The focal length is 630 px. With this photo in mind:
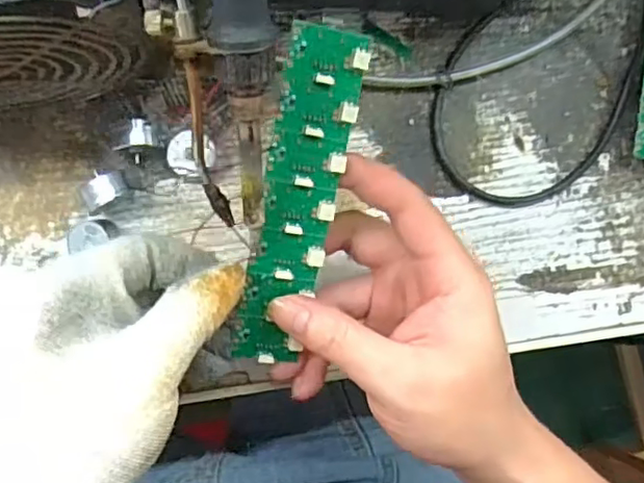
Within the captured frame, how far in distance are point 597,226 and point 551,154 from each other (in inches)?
1.84

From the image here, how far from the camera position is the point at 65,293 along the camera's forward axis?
0.223 m

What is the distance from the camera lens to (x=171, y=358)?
220 millimetres

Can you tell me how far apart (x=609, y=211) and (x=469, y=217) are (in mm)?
80

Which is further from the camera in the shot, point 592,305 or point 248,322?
point 592,305

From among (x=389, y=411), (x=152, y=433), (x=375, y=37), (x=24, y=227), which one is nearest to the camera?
(x=152, y=433)

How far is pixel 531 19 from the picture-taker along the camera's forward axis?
359 millimetres

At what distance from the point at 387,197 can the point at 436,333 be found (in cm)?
5.8

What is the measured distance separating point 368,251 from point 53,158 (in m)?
0.163

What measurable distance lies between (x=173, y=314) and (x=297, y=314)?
5.6 cm

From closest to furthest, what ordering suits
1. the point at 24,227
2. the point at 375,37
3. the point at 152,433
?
the point at 152,433 < the point at 24,227 < the point at 375,37

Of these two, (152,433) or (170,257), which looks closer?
(152,433)

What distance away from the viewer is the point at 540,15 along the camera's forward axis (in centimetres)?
36.0

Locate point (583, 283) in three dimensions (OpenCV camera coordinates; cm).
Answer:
(14.2, 2.4, 35.7)

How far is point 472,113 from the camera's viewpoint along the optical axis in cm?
35.1

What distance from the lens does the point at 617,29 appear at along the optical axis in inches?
14.37

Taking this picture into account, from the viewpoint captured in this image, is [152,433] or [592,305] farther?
[592,305]

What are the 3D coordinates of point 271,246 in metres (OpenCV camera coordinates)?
(-0.021, 0.002, 0.262)

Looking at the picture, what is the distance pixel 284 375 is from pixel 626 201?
0.715ft

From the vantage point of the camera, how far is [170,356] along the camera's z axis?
220 mm

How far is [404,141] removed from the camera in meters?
0.343

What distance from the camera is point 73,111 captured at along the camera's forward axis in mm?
308

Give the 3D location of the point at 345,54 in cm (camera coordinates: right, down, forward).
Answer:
(0.9, -7.1, 24.8)
